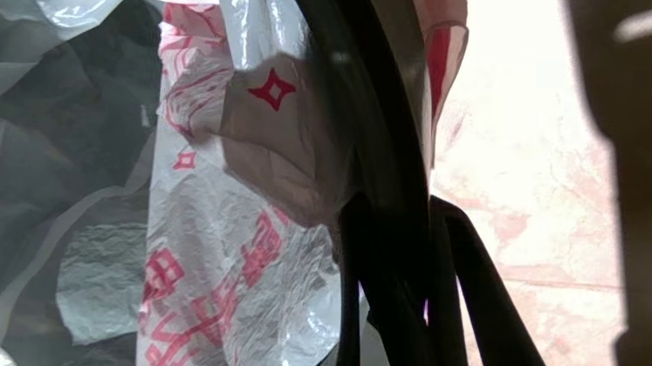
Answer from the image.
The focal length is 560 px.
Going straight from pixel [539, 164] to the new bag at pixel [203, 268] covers 0.302 meters.
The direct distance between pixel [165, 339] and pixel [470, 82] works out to 0.279 meters.
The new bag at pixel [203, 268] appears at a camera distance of 0.186 meters.
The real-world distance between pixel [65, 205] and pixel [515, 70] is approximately 0.285 meters.
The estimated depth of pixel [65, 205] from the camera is 0.224 meters.
